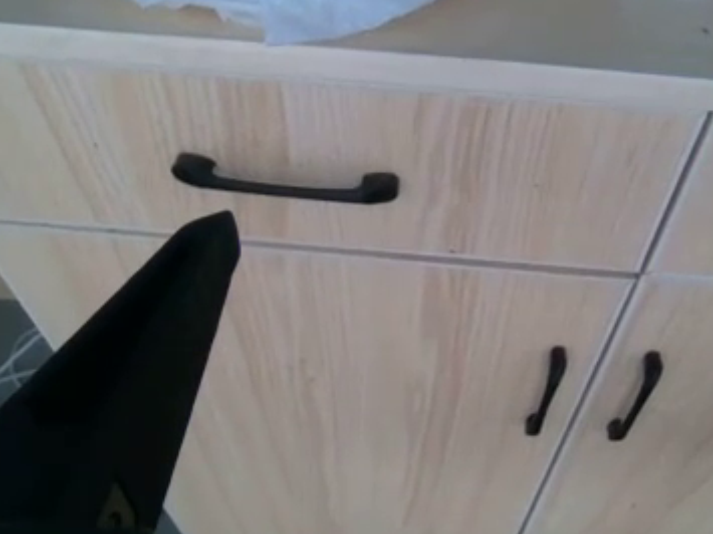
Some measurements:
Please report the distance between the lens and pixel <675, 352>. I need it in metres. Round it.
about 0.48 m

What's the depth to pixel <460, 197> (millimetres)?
about 390 mm

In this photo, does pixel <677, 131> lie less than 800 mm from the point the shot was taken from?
yes

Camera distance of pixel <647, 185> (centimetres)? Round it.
about 36 cm

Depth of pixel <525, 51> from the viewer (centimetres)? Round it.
about 32 cm

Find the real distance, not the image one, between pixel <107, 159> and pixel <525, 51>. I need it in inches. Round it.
about 10 in

